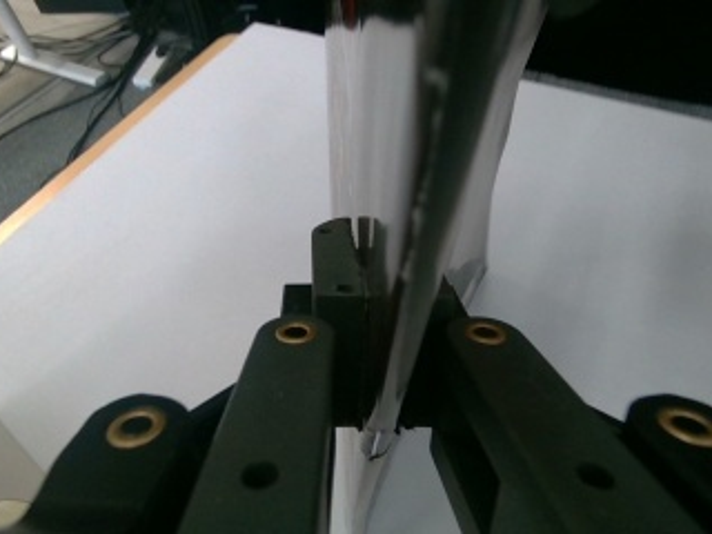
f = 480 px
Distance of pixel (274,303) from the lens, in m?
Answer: 0.332
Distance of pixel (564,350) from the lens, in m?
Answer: 0.306
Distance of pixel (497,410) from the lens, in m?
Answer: 0.062
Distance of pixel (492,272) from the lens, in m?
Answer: 0.343
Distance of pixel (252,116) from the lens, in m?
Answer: 0.458
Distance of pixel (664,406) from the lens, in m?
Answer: 0.065
